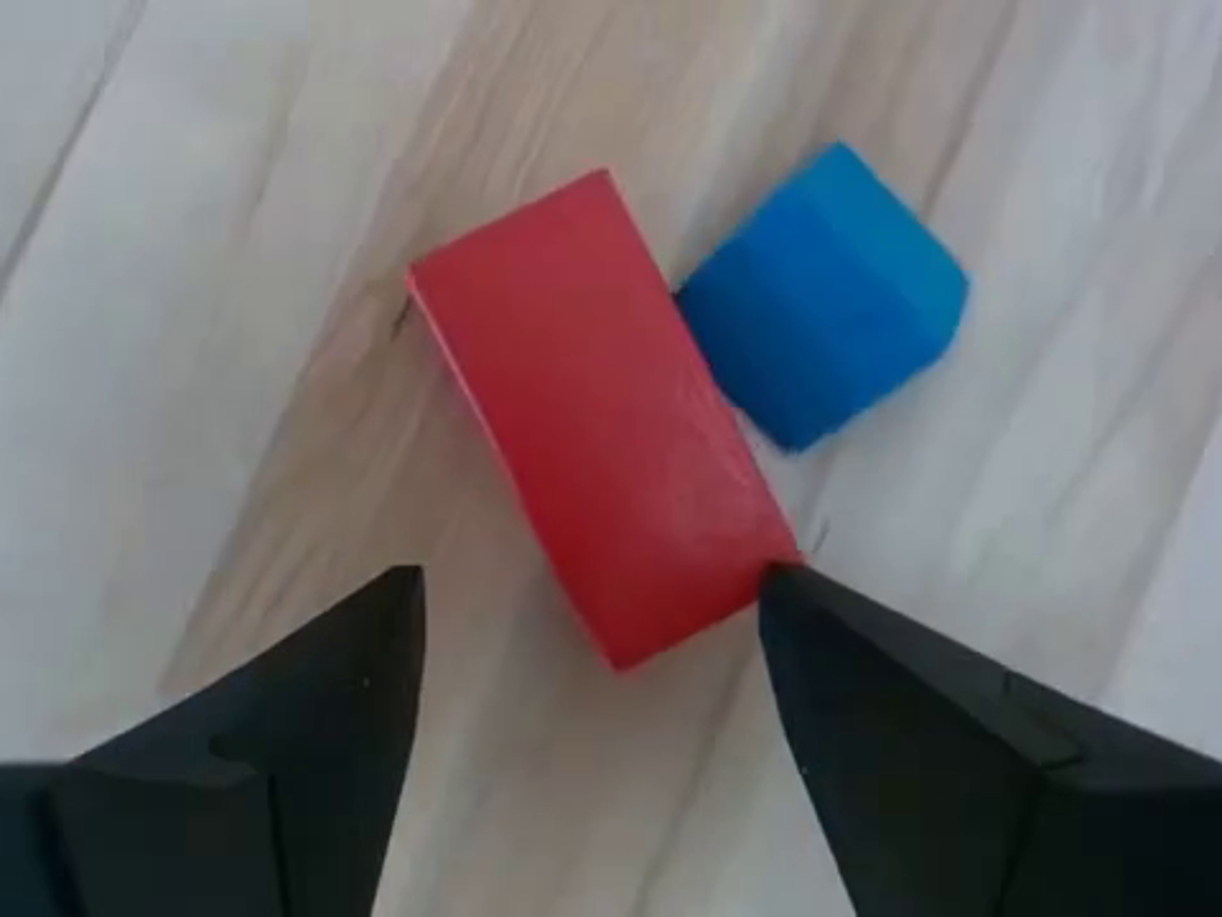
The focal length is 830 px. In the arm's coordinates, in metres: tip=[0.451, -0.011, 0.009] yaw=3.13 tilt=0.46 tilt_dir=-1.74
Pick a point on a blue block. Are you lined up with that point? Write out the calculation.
Blue block: pixel (826, 296)
Where the gripper would land: (605, 605)
Offset right in the picture ~ 0.029 m
Offset up in the picture ~ 0.040 m
Picture right, in the arm's axes = (cos(yaw), sin(yaw)) = (cos(3.13), sin(3.13)) = (-1.000, 0.012)
Picture up, in the arm's axes = (-sin(yaw), cos(yaw)) = (-0.012, -1.000)
Move = offset right * picture right + offset up * picture up = 0.029 * (-1.000, 0.012) + 0.040 * (-0.012, -1.000) = (-0.029, -0.040) m
Target = tip + move = (0.451, -0.011) + (-0.029, -0.040) = (0.422, -0.051) m
Distance to move = sqrt((-0.029)**2 + (-0.040)**2) = 0.049 m
Lined up (within 0.02 m)? 0.049 >= 0.02, so no
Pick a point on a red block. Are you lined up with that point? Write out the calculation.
Red block: pixel (543, 296)
Where the gripper would land: (605, 605)
Offset right in the picture ~ -0.009 m
Offset up in the picture ~ 0.039 m
Picture right, in the arm's axes = (cos(yaw), sin(yaw)) = (cos(3.13), sin(3.13)) = (-1.000, 0.012)
Picture up, in the arm's axes = (-sin(yaw), cos(yaw)) = (-0.012, -1.000)
Move = offset right * picture right + offset up * picture up = -0.009 * (-1.000, 0.012) + 0.039 * (-0.012, -1.000) = (0.009, -0.039) m
Target = tip + move = (0.451, -0.011) + (0.009, -0.039) = (0.460, -0.050) m
Distance to move = sqrt(0.009**2 + (-0.039)**2) = 0.040 m
Lined up (within 0.02 m)? 0.040 >= 0.02, so no
